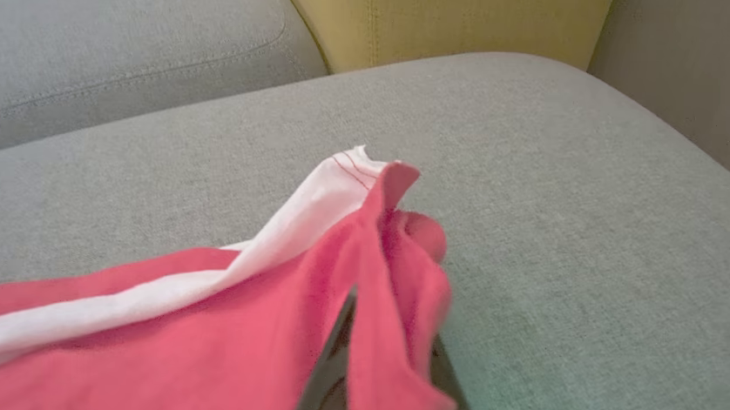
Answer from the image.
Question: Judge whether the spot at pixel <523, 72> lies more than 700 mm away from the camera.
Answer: No

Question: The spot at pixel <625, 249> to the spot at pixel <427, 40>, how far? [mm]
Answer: 304 mm

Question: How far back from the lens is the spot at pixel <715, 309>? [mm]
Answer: 166 mm

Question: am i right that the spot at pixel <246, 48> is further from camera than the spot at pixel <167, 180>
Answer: Yes

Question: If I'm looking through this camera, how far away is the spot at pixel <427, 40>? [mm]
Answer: 431 mm

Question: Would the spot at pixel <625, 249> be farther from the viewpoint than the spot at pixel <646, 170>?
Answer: No

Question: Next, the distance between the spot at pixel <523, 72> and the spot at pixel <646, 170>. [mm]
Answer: 120 mm

